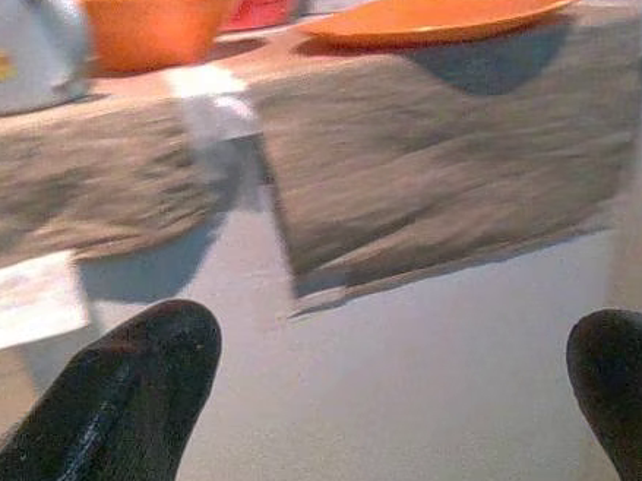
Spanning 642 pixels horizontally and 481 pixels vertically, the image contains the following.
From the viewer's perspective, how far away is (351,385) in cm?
56.6

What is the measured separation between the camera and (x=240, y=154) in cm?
43.0

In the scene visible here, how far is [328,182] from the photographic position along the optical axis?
17.61 inches

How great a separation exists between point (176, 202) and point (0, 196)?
108 millimetres

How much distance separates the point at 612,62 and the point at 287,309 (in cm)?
34.1

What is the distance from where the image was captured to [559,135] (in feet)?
1.657

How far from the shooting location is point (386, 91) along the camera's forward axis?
43.9 centimetres

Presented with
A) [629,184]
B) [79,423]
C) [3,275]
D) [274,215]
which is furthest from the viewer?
[629,184]

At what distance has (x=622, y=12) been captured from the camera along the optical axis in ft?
1.605

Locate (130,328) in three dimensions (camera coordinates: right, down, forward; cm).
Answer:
(-2.7, 1.2, 8.5)

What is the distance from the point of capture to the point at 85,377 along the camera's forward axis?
2.83 inches

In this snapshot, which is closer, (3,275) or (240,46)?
(3,275)

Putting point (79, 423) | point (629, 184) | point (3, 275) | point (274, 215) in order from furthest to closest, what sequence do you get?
point (629, 184) → point (274, 215) → point (3, 275) → point (79, 423)

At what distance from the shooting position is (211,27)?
0.508 metres

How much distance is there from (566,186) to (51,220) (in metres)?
0.425

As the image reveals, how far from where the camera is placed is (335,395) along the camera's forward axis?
0.566 m

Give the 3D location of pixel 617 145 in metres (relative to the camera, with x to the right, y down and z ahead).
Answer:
(0.271, -0.087, 0.531)

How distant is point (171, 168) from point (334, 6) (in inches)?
18.34

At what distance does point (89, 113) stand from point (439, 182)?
0.867ft

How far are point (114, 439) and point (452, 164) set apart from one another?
0.446 metres

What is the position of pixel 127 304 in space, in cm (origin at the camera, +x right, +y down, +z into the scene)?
(-14.7, 5.0, 46.1)

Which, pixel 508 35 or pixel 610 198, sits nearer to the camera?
pixel 508 35

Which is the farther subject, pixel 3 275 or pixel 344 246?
pixel 344 246
